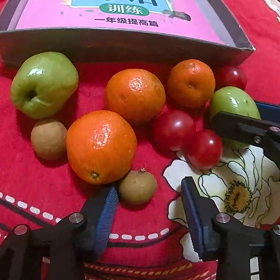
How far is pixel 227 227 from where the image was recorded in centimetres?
6.9

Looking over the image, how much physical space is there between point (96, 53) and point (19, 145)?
0.08 m

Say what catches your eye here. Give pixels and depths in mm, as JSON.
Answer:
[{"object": "small brown fruit", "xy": [137, 187], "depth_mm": 109}, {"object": "grey box", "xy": [121, 47], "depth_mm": 125}, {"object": "big orange", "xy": [100, 146], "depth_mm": 95}]

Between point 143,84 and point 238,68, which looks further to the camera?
point 238,68

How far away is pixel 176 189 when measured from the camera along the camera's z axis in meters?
0.13

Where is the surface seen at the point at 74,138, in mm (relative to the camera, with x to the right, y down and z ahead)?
(-34, 0, 96)

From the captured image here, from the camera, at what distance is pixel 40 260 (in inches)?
2.57

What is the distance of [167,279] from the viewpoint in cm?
11.8

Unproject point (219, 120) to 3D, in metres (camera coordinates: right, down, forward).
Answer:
(0.059, -0.014, 0.132)

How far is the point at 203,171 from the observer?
5.40 inches

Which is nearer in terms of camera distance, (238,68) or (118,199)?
(118,199)

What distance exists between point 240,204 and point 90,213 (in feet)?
0.40

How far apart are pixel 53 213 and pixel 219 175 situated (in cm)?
12.1

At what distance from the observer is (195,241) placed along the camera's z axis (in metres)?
0.07

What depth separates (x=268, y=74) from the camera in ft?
0.63

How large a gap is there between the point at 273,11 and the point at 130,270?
52.1 centimetres

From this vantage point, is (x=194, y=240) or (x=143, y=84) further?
(x=143, y=84)

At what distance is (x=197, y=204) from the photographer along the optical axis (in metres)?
0.09
